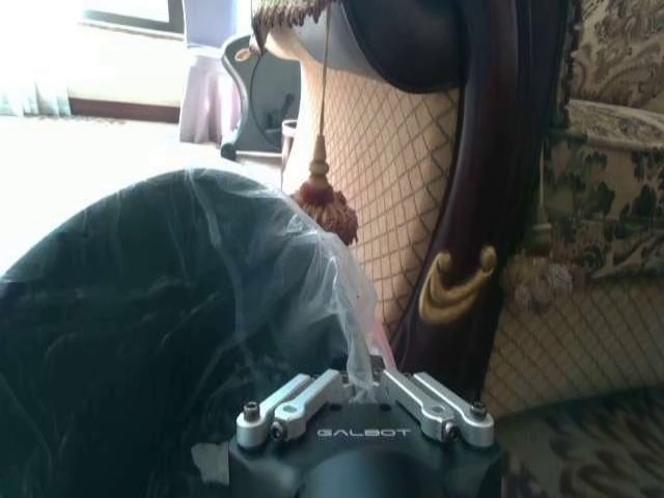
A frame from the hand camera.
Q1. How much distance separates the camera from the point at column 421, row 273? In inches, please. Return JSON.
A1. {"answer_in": 18.3}

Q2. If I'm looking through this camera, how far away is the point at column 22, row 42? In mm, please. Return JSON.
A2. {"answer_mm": 2164}

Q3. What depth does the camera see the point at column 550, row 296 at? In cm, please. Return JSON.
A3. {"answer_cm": 42.0}

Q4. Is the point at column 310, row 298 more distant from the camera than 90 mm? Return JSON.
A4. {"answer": true}

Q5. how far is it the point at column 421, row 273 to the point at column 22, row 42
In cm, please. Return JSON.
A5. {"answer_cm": 292.0}

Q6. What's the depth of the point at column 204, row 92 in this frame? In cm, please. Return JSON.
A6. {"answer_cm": 214.7}

